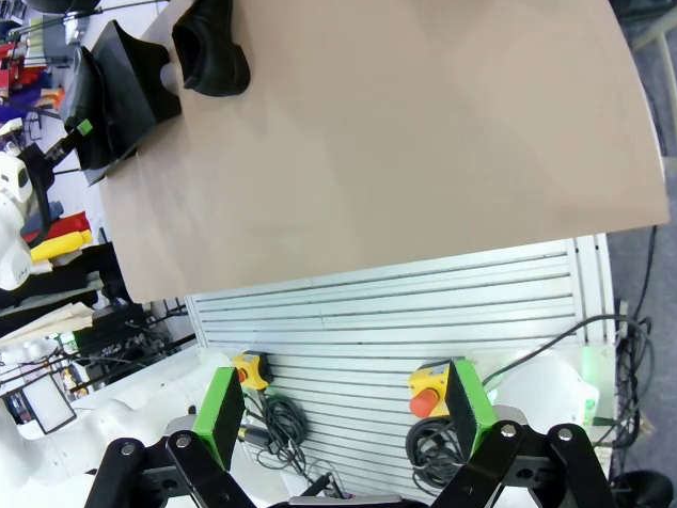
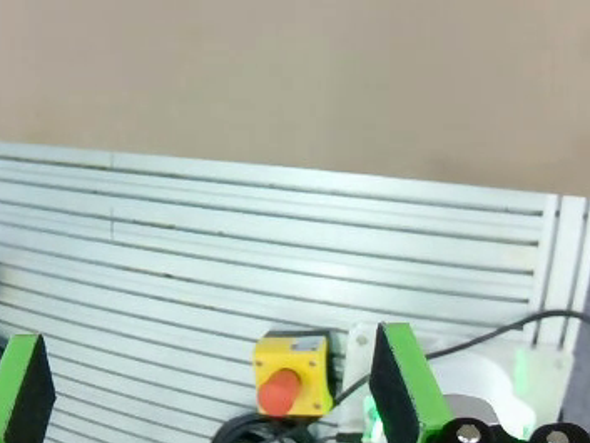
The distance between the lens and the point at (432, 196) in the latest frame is 23 in.
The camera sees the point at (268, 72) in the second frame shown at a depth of 18 in.
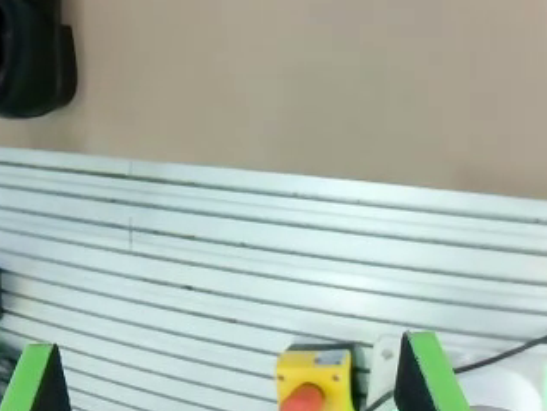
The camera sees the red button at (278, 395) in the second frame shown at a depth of 23 in.
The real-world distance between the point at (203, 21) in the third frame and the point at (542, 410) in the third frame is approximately 19 in.
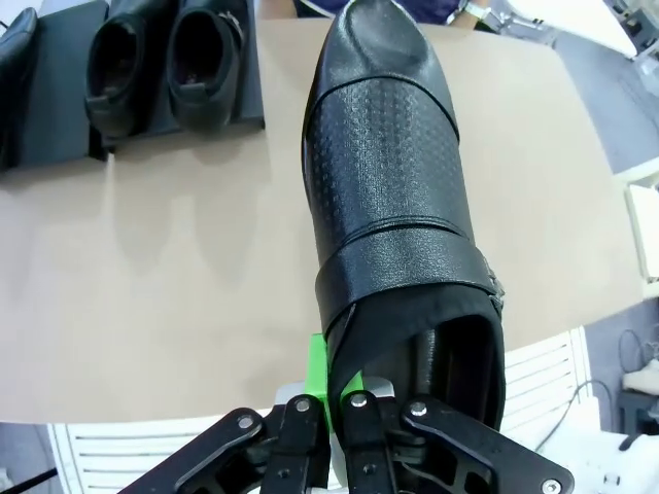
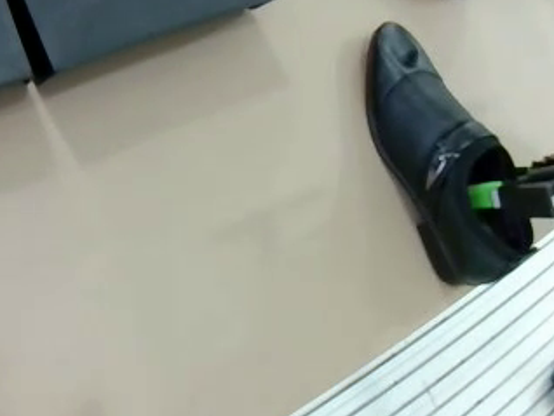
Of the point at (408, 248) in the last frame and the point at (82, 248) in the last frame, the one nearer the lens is the point at (82, 248) in the last frame.
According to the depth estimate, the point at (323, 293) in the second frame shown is 25 in from the camera.
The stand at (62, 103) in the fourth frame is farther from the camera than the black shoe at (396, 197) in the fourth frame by 10 in.
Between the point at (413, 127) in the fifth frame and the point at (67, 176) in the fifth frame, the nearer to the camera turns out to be the point at (67, 176) in the fifth frame.
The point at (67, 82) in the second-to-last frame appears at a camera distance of 15 in.
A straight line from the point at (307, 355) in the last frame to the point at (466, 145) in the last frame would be 9 in long.
